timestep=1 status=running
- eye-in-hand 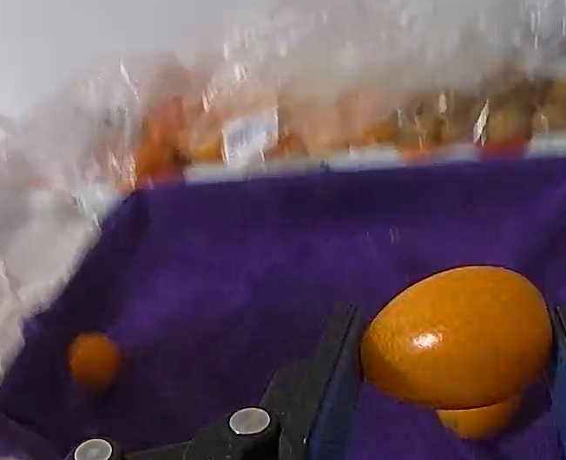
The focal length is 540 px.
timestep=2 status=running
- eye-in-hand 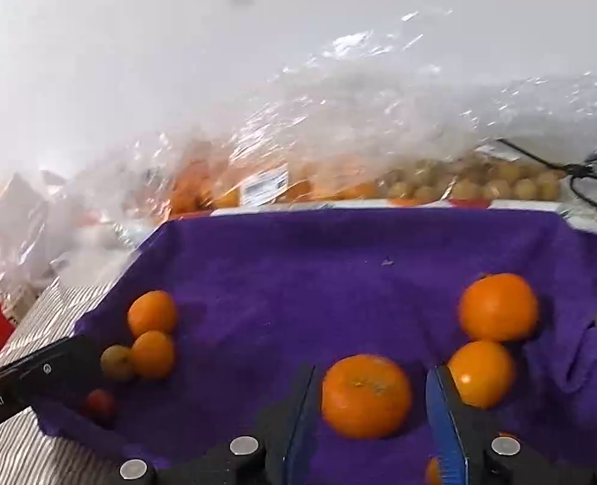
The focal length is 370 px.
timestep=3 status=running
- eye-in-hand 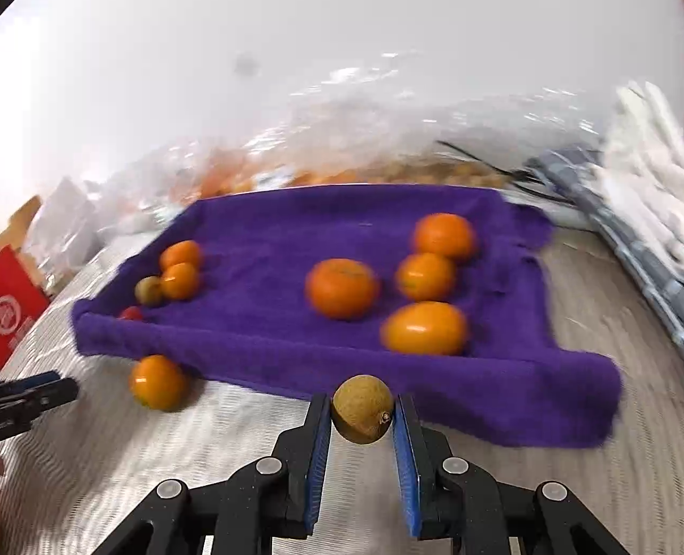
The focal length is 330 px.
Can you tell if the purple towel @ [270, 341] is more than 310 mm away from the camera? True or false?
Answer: False
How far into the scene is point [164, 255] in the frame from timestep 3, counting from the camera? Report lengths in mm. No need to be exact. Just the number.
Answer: 281
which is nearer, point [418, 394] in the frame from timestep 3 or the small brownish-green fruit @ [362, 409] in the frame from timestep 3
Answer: small brownish-green fruit @ [362, 409] in the frame from timestep 3
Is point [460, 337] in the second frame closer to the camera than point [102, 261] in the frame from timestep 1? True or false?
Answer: True
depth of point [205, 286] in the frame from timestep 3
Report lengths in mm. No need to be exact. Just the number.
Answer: 267
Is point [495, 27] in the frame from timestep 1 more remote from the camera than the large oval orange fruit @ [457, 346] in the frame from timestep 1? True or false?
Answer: True
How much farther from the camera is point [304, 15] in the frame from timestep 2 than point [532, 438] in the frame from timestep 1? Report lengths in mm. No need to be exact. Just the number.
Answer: 170
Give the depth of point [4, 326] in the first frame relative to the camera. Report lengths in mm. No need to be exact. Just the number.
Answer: 414
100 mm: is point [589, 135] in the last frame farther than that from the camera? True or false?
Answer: True
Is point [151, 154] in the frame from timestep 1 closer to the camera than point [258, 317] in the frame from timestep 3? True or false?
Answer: False
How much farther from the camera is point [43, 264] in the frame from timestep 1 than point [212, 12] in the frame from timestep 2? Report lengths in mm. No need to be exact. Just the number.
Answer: 100
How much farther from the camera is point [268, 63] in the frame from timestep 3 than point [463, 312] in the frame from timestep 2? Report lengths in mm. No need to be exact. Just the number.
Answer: 218
